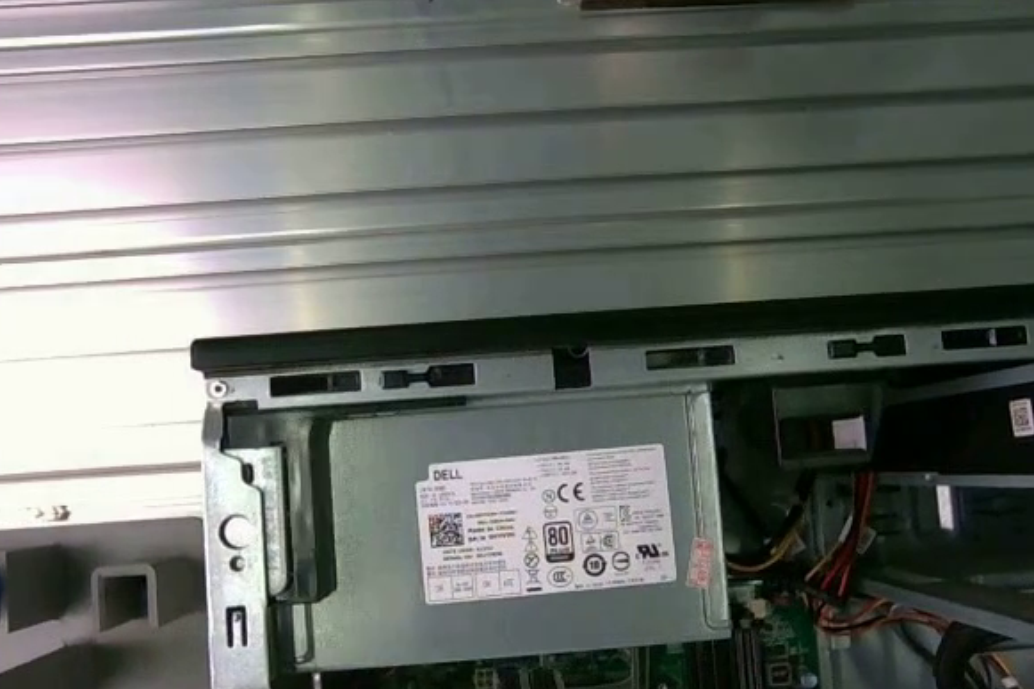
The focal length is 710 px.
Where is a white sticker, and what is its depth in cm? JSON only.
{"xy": [550, 522], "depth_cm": 21.5}
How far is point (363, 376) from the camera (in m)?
0.207
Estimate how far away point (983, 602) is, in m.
0.260
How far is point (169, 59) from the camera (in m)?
0.386
